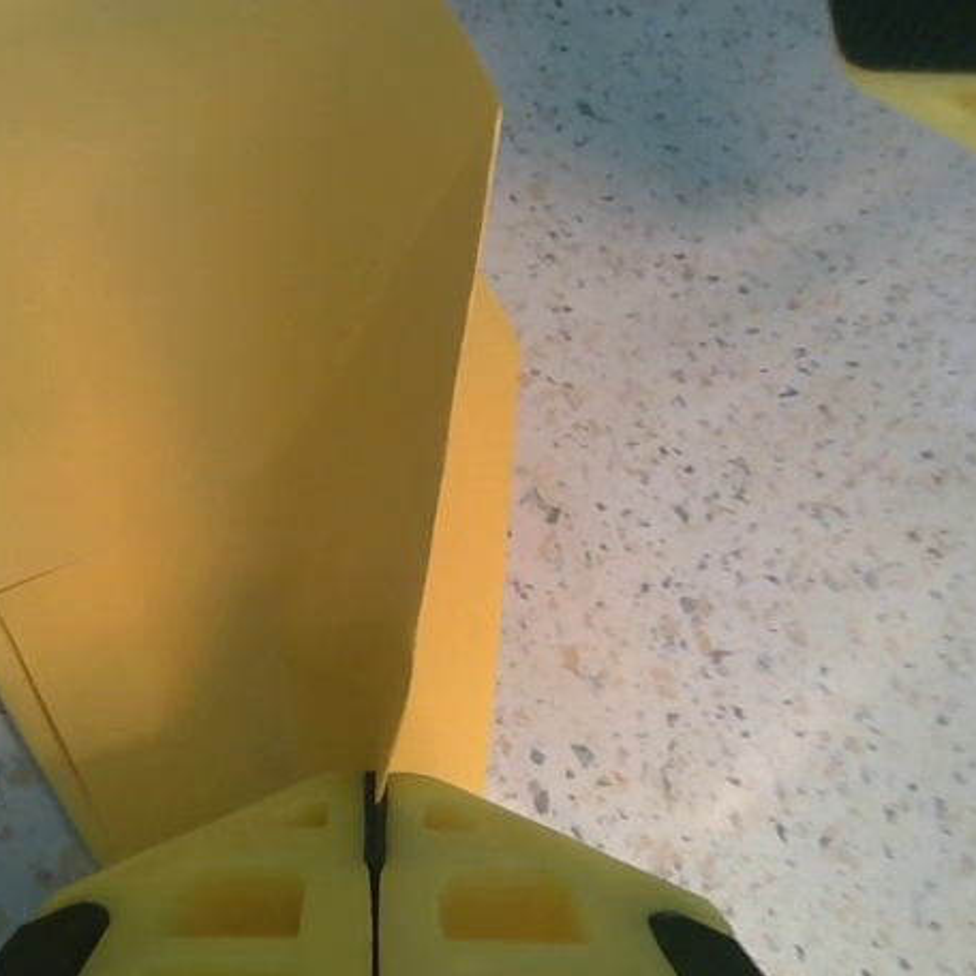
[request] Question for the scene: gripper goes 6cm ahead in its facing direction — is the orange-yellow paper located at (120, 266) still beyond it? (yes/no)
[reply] No
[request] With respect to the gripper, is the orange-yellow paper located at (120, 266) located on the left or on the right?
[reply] left
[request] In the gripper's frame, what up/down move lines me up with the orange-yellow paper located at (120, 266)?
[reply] Up: 5.1cm
